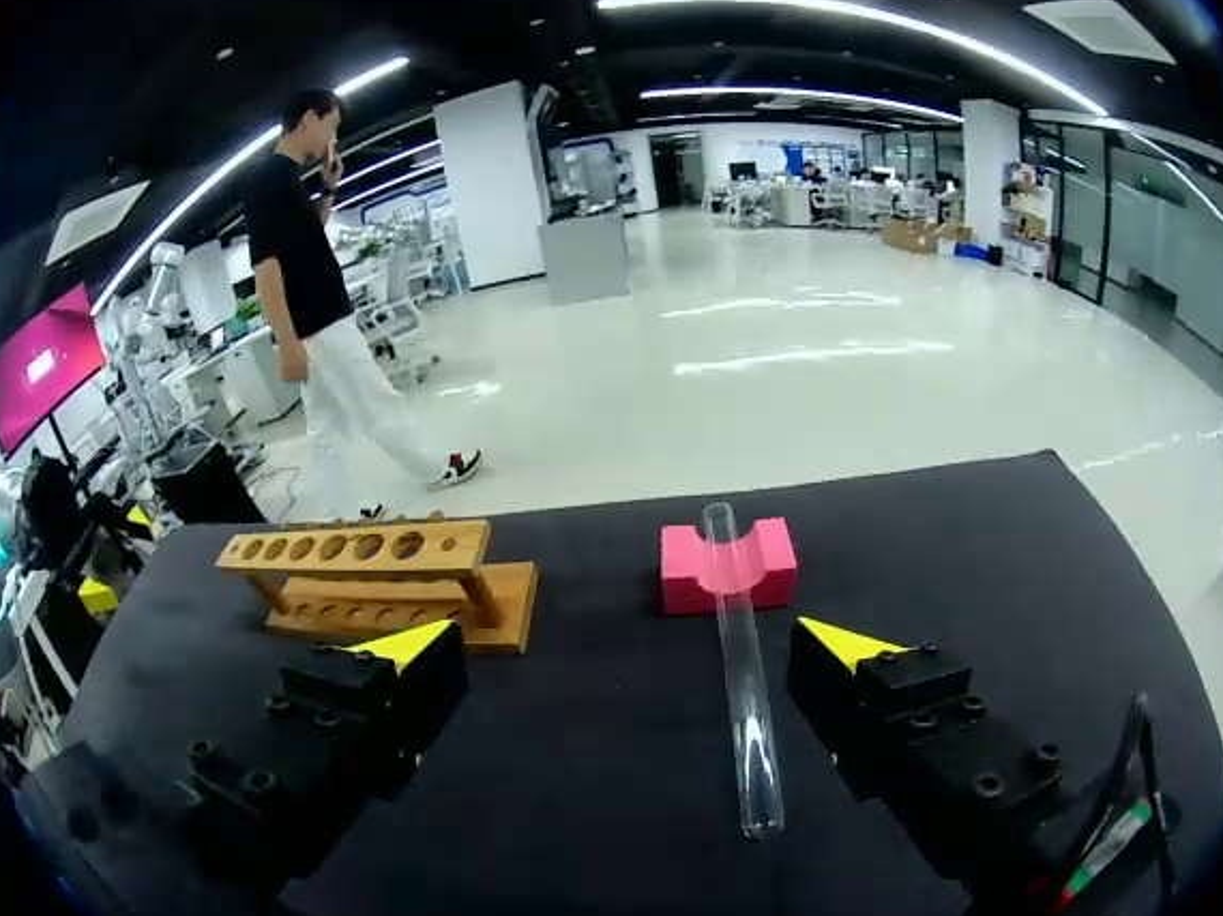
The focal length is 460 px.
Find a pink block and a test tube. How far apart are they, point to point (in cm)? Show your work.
Pink block: at (764, 567), depth: about 25.0 cm
Test tube: at (745, 685), depth: about 22.2 cm
Offset across the image: about 6.3 cm
Depth offset = 25.0 - 22.2 = 2.8 cm
Total distance = sqrt(offset across the image^2 + depth offset^2) = sqrt(6.3^2 + 2.8^2) = 6.9 cm
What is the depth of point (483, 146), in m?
3.709
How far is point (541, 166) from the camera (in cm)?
411.3
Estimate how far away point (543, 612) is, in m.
0.282
